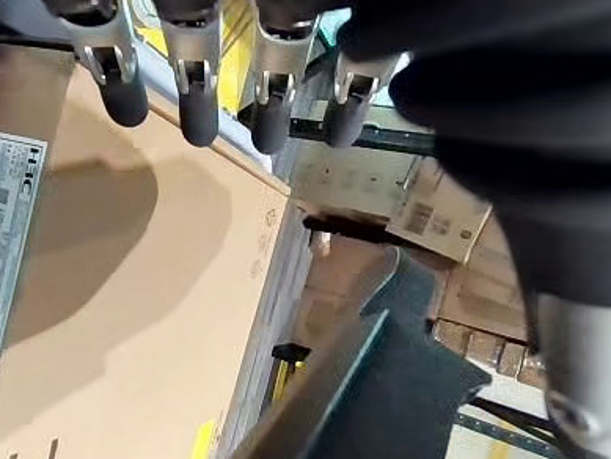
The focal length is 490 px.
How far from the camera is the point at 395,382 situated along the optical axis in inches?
3.37

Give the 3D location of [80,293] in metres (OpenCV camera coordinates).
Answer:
(-0.137, 0.038, 0.285)

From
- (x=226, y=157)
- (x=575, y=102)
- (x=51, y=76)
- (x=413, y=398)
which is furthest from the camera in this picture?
(x=226, y=157)

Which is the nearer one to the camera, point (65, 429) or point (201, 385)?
point (65, 429)

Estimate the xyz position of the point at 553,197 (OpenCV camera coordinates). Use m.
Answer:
(0.032, -0.004, 0.069)

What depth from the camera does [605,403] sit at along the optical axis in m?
0.111

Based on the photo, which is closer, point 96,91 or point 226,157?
point 96,91

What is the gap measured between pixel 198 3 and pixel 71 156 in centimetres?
20.5

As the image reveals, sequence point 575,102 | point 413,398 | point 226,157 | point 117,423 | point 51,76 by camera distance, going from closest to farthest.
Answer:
1. point 575,102
2. point 413,398
3. point 51,76
4. point 117,423
5. point 226,157

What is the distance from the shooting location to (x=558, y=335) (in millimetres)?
102

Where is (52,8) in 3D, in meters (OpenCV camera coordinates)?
(-0.048, -0.042, 0.093)

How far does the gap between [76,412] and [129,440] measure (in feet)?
0.240

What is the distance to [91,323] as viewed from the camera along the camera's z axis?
296 mm

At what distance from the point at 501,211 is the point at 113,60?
0.348ft

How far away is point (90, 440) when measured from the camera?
0.312 meters

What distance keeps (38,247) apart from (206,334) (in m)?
0.198

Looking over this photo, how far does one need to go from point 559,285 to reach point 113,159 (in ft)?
0.868

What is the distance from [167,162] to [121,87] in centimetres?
19.6

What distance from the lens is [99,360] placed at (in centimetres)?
30.7

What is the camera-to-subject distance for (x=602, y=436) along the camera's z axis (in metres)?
0.117

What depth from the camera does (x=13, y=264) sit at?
0.249 m

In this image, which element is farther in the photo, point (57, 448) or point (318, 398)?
point (57, 448)

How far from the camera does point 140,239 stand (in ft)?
1.060
